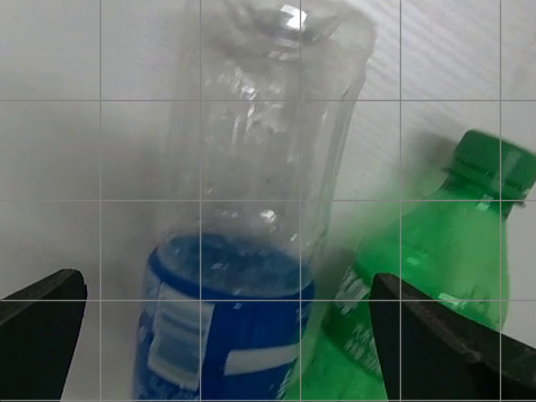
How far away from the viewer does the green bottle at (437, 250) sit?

about 7.2 in

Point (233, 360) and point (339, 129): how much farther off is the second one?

about 1.9 in

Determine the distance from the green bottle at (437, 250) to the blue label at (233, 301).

about 2.9 in

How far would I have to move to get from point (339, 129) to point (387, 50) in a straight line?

about 1.4 in

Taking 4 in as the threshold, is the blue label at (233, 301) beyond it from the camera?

yes

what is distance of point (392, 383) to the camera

about 5.0 in

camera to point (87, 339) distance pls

about 9.1 in

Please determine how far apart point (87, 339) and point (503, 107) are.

about 8.2 in

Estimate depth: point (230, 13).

about 8.0 in

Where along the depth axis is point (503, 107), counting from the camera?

about 8.7 in

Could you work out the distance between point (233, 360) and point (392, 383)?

about 2.4 in

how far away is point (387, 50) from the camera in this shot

about 8.3 in

